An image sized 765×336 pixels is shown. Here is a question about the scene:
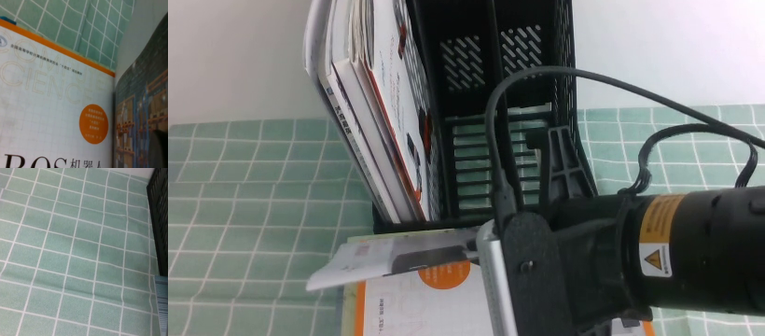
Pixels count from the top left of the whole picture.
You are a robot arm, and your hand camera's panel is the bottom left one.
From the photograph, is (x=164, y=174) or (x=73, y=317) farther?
(x=164, y=174)

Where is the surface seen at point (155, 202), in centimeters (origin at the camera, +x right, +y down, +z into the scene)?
(15.0, -10.4, 54.3)

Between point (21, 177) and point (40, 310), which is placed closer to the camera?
point (40, 310)

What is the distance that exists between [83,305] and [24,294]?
92 mm

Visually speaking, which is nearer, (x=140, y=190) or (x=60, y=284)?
(x=60, y=284)

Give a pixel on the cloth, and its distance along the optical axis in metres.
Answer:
[60, 260], 0.443 metres

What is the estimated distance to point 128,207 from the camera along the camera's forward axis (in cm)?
55.2

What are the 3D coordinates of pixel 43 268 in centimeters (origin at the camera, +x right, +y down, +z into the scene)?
(-6.6, 2.7, 42.9)

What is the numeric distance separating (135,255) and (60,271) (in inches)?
5.74

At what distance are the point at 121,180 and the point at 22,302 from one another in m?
0.36

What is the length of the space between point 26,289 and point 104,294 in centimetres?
12.3

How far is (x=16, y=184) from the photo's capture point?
20.80 inches

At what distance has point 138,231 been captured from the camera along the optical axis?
0.51 m

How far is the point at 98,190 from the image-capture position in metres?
0.56

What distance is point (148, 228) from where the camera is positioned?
52.5cm

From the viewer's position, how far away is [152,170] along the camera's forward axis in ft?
1.95

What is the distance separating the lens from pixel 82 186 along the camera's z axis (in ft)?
1.85

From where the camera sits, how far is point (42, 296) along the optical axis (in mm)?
398
